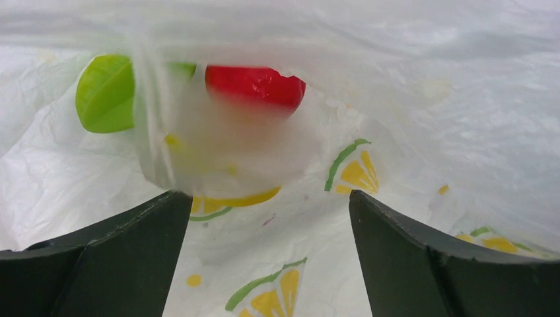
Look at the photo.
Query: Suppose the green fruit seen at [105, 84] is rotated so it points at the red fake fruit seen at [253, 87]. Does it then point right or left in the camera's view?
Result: right
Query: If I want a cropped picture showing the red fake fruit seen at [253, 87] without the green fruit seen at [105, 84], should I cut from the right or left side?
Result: left
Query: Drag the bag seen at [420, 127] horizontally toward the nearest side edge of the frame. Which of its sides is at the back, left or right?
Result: left
